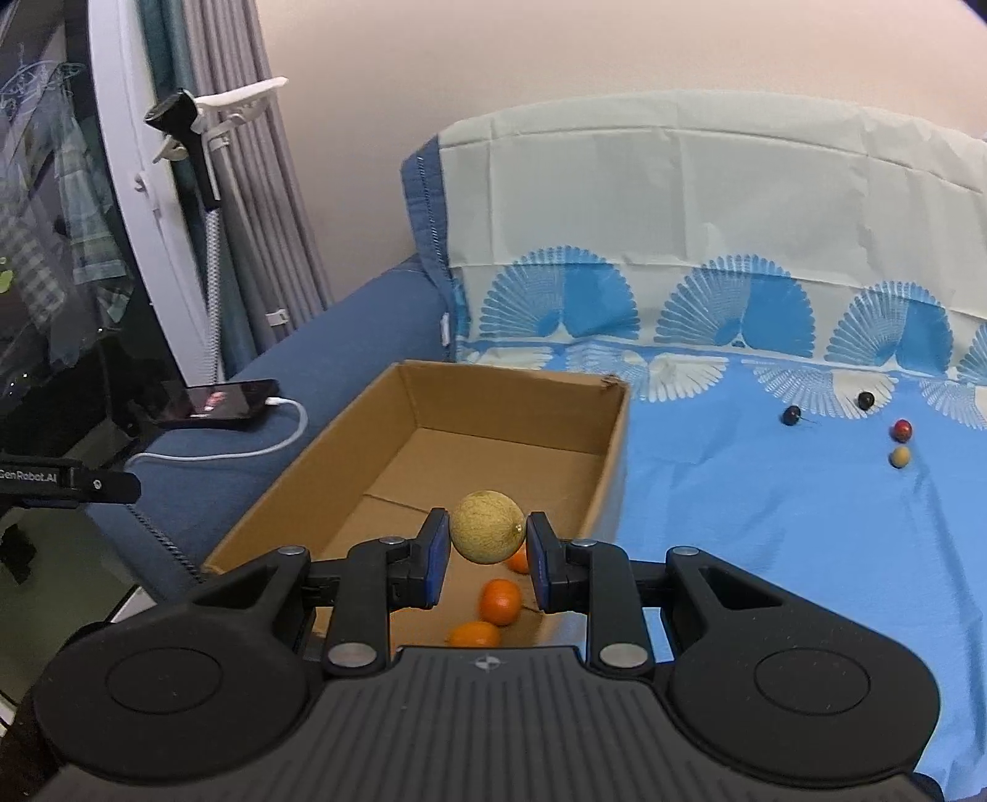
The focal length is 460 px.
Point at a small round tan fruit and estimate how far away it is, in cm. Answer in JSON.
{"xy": [485, 522], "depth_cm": 13.1}
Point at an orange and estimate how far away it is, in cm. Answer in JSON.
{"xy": [501, 597], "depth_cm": 35.3}
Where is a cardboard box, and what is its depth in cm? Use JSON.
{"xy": [433, 432], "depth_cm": 60.5}
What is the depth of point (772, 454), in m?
0.495
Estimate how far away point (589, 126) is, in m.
0.613
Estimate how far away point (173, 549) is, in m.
0.338
